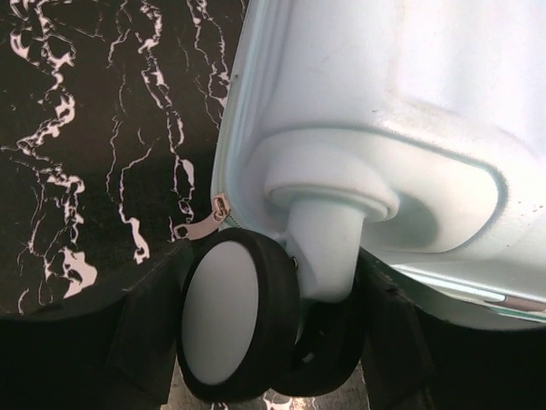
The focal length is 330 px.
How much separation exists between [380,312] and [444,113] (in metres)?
0.064

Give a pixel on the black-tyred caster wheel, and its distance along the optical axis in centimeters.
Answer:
[240, 317], 10.1 centimeters

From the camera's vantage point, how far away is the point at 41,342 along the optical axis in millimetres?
51

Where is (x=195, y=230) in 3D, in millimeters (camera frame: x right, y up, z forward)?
(-74, -21, 313)

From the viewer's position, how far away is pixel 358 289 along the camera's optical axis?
0.408 ft

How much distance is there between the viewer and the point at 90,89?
315 millimetres

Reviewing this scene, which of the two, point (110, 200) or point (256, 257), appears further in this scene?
point (110, 200)

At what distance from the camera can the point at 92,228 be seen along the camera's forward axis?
29.4cm

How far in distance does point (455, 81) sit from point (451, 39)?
1.4cm

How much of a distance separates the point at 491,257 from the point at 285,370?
0.291ft

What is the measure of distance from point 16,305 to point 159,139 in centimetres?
18.5

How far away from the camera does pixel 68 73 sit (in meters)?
0.314

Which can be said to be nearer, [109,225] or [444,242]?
[444,242]

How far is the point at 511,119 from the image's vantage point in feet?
0.337

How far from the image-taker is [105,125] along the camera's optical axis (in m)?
0.312

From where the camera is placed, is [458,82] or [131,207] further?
[131,207]

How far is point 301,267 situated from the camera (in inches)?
4.26

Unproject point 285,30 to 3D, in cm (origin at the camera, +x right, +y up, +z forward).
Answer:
(0.4, 6.1, 11.3)
